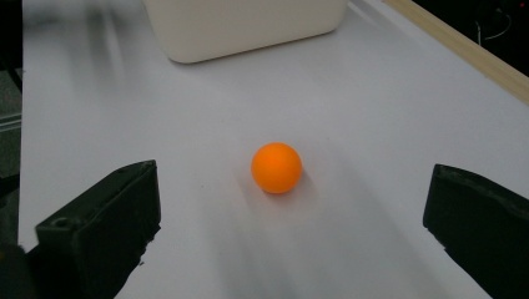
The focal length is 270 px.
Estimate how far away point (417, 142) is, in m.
0.253
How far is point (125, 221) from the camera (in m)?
0.070
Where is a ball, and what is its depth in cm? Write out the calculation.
Location: (277, 167)
Endpoints: (276, 142), (276, 194)
Apparent span = 194 - 142 = 52 px
Physical span ≈ 4.0 cm
Distance = focal length · physical span / apparent span = 270 · 4.0 / 52 = 20.8 cm
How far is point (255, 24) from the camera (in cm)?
29.9
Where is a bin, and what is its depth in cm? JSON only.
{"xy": [243, 24], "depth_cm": 29.3}
